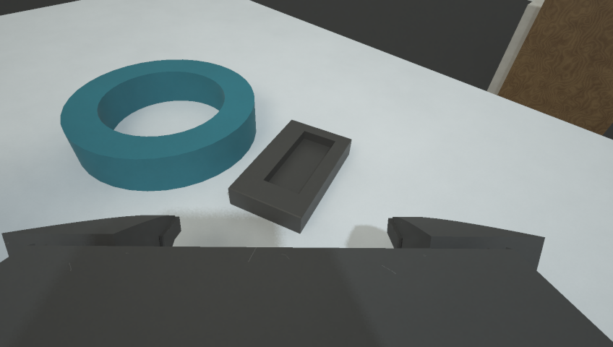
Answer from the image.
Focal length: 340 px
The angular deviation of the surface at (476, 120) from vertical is 90°.
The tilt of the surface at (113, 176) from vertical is 0°.
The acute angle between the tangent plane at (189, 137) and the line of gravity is 90°.
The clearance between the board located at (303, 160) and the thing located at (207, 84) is 0.016 m.
